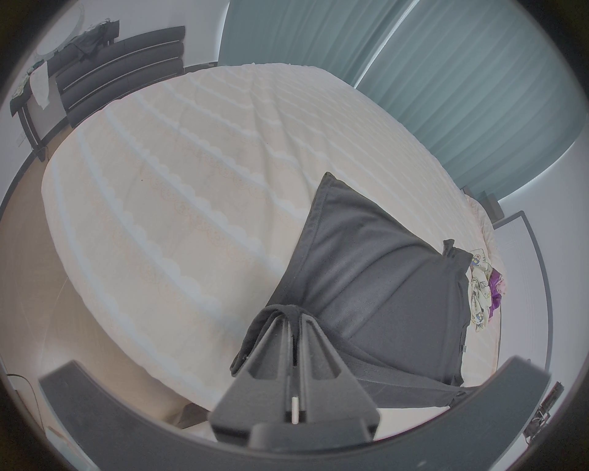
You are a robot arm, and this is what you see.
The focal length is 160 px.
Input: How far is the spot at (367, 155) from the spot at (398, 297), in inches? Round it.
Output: 14 in
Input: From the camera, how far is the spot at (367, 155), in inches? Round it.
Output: 14 in
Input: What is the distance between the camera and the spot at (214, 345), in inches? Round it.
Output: 5 in
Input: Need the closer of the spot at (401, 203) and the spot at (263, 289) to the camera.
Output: the spot at (263, 289)
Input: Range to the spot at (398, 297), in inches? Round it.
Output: 8 in
